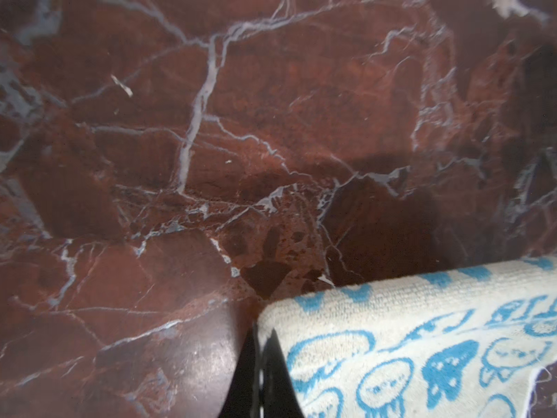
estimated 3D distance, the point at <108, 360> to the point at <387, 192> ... 7.9in
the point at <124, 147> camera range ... 4.6in
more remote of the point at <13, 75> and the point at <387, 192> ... the point at <387, 192>
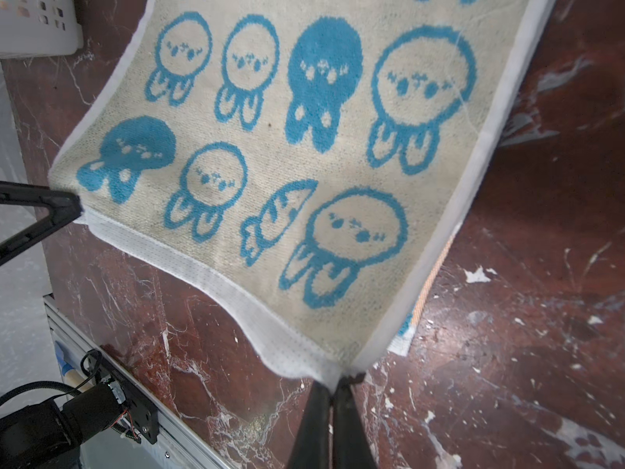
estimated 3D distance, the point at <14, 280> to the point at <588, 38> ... 34.2in
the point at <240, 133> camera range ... 7.0in
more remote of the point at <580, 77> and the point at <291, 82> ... the point at <291, 82>
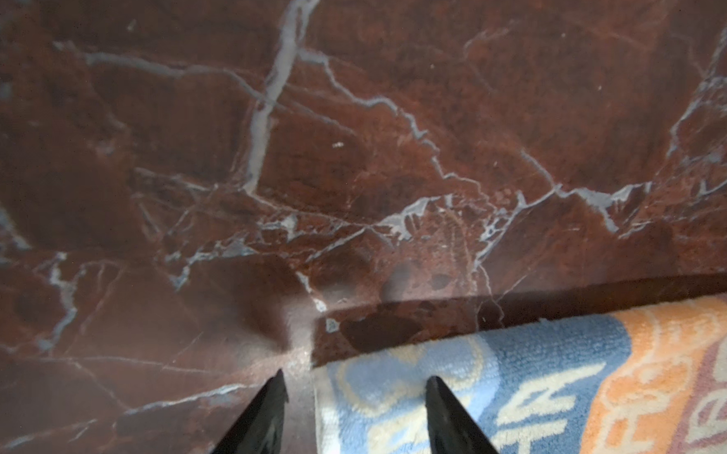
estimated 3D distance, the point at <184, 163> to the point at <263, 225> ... 1.1in
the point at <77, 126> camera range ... 3.0in
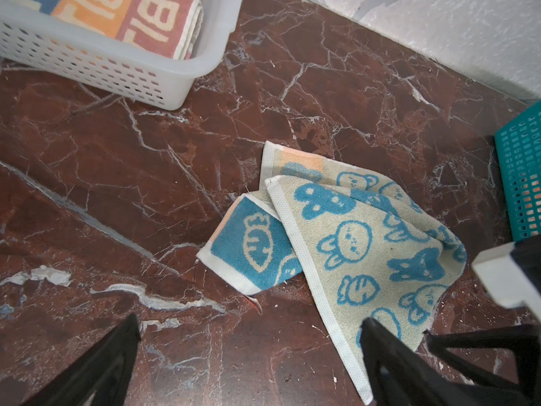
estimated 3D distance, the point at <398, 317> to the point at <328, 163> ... 8.1in
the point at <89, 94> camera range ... 9.2in
